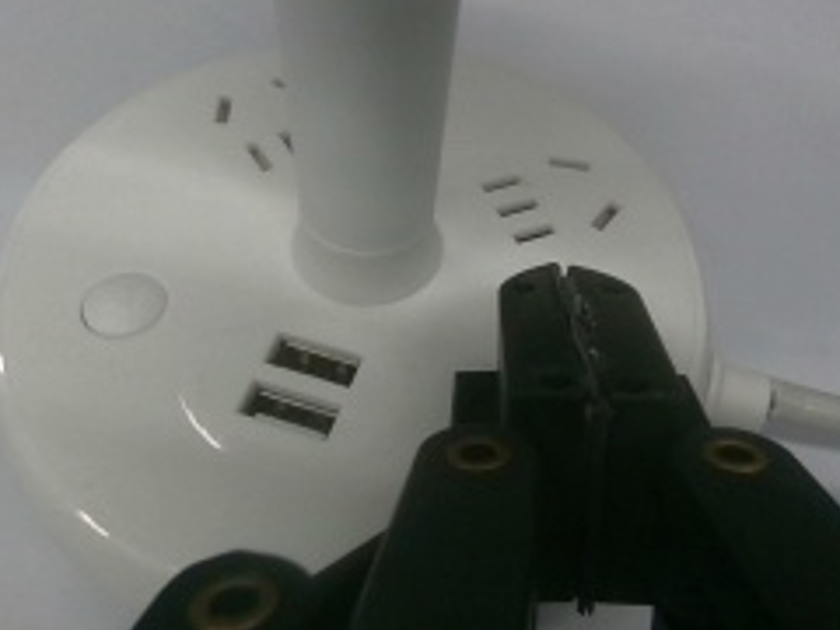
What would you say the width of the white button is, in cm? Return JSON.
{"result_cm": 1.2}
